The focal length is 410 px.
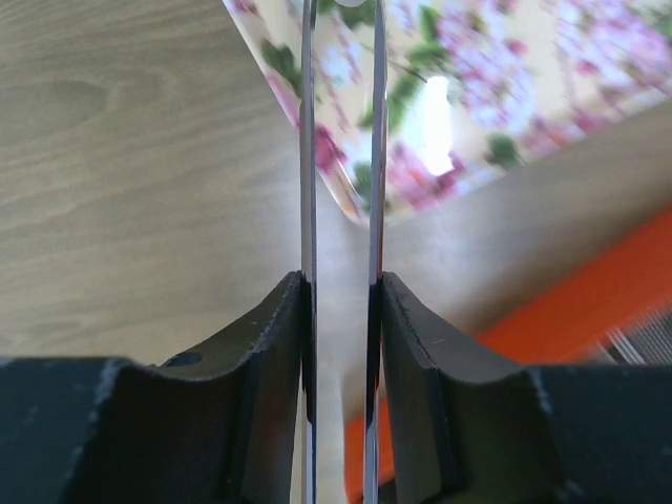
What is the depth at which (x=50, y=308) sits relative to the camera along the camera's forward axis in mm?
287

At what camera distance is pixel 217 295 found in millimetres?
280

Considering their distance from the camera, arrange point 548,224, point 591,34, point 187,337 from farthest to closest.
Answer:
point 187,337, point 548,224, point 591,34

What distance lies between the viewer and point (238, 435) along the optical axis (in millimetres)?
63

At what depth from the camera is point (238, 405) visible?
0.062 metres

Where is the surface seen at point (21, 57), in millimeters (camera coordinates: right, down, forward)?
(-175, -108, 223)

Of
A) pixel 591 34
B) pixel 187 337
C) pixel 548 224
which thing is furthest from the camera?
pixel 187 337

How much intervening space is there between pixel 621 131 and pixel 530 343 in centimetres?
13.5

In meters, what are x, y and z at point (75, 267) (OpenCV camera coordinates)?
(-0.179, 0.009, 0.274)

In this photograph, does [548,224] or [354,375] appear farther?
[354,375]

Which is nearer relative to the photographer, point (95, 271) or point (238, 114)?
point (238, 114)

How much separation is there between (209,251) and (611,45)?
257 mm

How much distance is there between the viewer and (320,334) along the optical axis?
29.2 centimetres

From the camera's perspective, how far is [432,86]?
0.729ft

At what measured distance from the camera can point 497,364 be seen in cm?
6.9

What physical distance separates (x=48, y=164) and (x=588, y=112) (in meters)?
0.315

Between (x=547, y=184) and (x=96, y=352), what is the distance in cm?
33.3

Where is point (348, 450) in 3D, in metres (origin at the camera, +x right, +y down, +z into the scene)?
(0.006, 0.150, 0.311)

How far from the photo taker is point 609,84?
219 mm

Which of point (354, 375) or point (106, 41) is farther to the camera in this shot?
point (354, 375)

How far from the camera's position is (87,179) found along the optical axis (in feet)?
0.818

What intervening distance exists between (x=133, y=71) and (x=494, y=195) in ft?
0.719

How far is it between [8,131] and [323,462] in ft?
1.062
